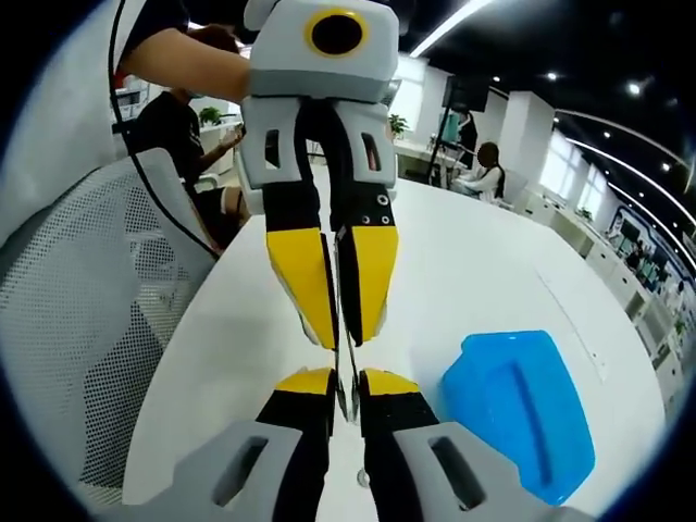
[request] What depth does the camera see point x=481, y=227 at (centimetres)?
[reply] I'd estimate 51.0 centimetres.
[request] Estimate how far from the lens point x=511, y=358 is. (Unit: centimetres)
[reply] About 18.2 centimetres.
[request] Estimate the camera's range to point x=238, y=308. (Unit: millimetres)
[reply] The depth is 202 millimetres.
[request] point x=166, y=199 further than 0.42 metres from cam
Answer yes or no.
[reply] no
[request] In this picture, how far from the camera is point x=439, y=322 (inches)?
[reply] Maybe 9.2 inches.
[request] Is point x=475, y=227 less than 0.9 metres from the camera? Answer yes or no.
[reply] yes
